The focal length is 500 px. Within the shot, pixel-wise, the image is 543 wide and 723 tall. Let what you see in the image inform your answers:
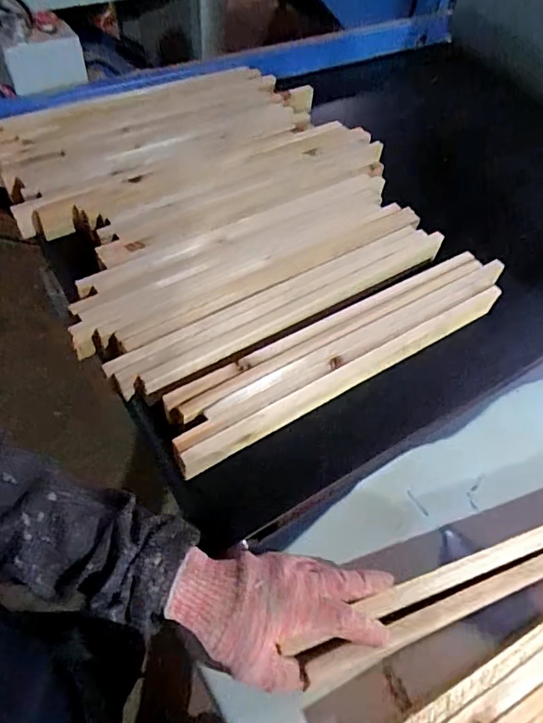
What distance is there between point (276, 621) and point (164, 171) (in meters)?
0.663

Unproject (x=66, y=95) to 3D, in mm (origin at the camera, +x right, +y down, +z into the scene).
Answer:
(-362, -472, 890)

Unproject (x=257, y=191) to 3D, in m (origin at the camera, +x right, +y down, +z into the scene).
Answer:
(-0.022, -0.270, 0.799)

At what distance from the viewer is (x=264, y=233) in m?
0.730

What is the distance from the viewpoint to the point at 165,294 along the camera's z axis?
0.655 m

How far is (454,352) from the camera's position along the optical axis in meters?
0.711

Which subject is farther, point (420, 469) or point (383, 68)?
point (383, 68)

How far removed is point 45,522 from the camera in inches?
15.82

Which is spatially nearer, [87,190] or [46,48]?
[87,190]

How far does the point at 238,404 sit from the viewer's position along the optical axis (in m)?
0.567

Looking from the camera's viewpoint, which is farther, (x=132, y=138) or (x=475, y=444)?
(x=132, y=138)

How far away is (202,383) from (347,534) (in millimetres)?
232

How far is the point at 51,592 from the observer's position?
1.361ft

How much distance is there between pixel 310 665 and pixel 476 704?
0.455ft

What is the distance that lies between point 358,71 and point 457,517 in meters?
0.956

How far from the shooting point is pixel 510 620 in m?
0.493

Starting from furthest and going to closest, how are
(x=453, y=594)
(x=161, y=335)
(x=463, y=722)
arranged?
(x=161, y=335) → (x=453, y=594) → (x=463, y=722)

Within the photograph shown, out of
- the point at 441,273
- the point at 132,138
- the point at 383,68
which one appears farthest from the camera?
the point at 383,68

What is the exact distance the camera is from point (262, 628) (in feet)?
1.333

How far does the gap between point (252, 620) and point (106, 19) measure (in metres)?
2.269

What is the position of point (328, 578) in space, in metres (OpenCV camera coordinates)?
(0.051, 0.194, 0.449)

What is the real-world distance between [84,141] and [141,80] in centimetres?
23.0

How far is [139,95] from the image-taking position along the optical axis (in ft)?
3.085
